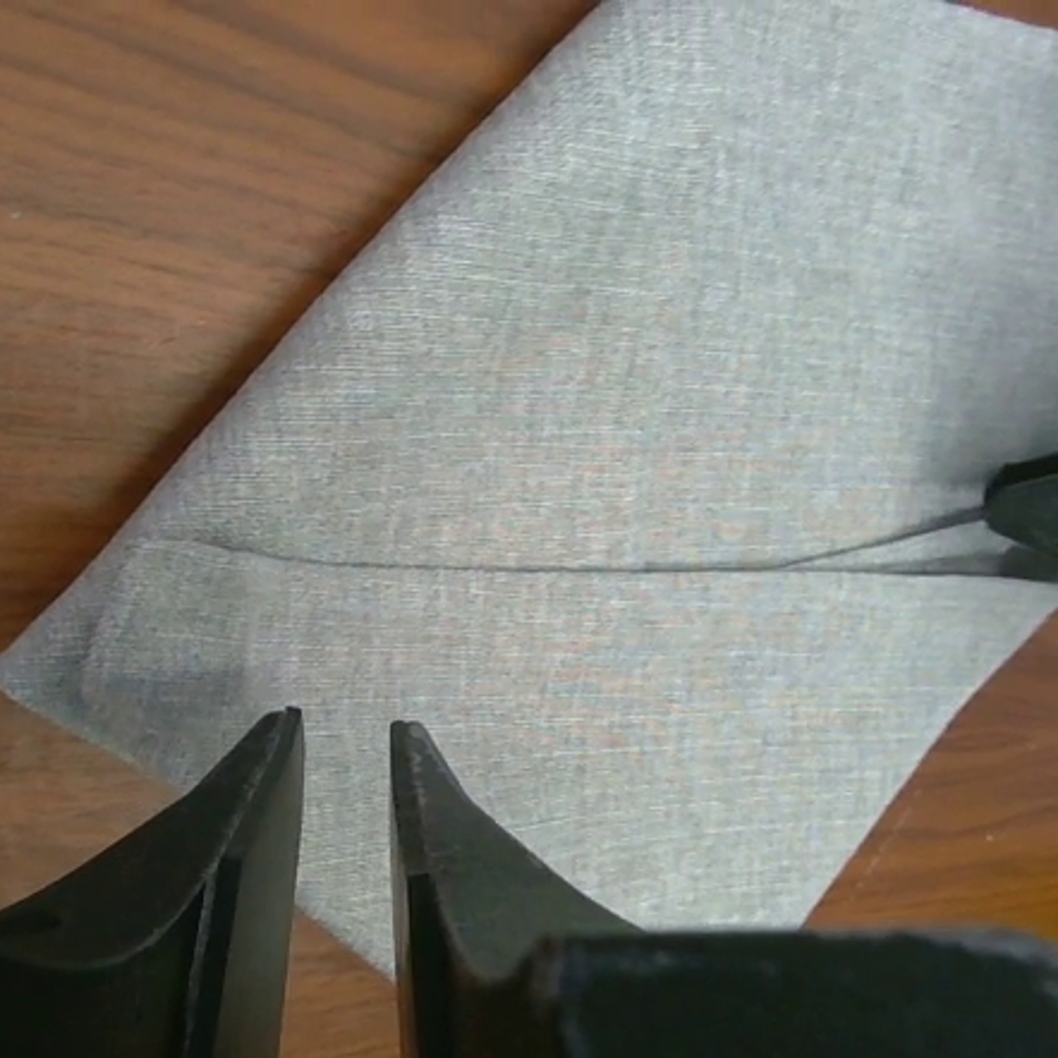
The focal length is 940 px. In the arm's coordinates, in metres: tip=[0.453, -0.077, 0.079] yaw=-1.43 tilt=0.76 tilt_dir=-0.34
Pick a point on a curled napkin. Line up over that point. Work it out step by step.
Curled napkin: at (602, 484)
Going straight down, the gripper lands at: (268, 669)
Gap right in the picture ~ 0.089 m
Gap up in the picture ~ 0.033 m
Picture right, in the arm's axes = (cos(yaw), sin(yaw)) = (cos(-1.43), sin(-1.43)) = (0.140, -0.990)
Picture up, in the arm's axes = (-sin(yaw), cos(yaw)) = (0.990, 0.140)
Move = gap right * picture right + gap up * picture up = 0.089 * (0.140, -0.990) + 0.033 * (0.990, 0.140) = (0.045, -0.083) m
Target = tip + move = (0.453, -0.077) + (0.045, -0.083) = (0.498, -0.160) m
Distance to move = sqrt(0.045**2 + (-0.083)**2) = 0.094 m
Already lined up (within 0.02 m)? 0.094 >= 0.02, so no
